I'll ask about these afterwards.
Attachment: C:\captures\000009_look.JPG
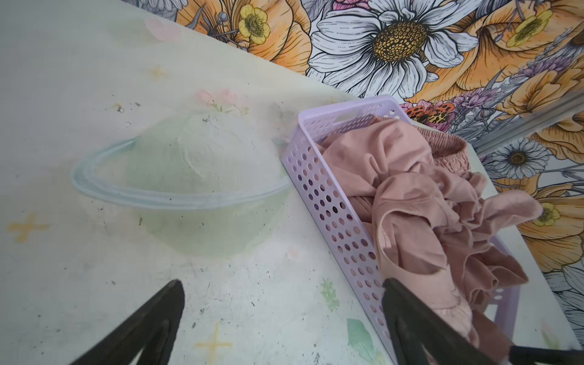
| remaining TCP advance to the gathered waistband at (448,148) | 23.4 centimetres |
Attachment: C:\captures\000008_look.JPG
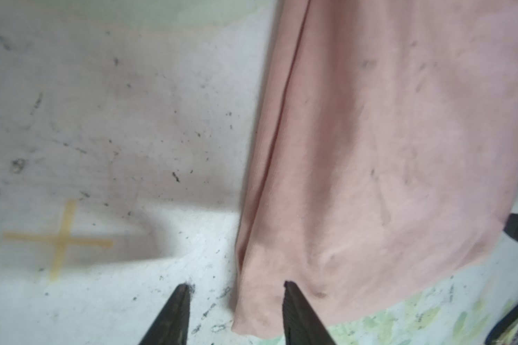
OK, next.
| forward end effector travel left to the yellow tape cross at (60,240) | 0.6 centimetres |
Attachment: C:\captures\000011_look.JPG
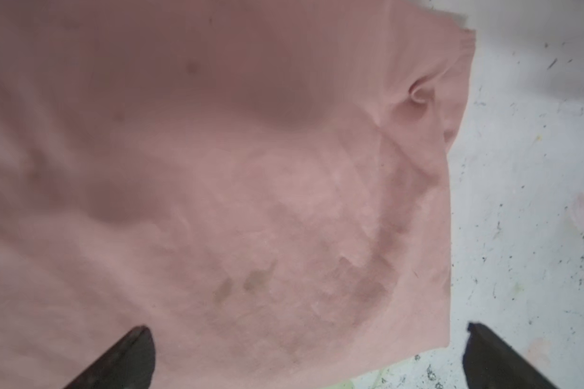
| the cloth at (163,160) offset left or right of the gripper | left 5.8 centimetres |
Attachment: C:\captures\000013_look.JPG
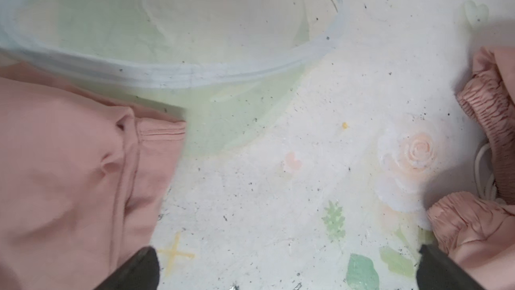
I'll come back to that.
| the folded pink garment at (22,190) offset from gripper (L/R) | left 16.9 centimetres |
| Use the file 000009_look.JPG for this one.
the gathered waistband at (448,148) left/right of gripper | right |
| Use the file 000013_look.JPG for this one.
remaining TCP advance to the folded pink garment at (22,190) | 7.2 centimetres |
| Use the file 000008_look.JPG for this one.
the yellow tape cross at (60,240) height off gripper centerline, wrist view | up 2.5 centimetres |
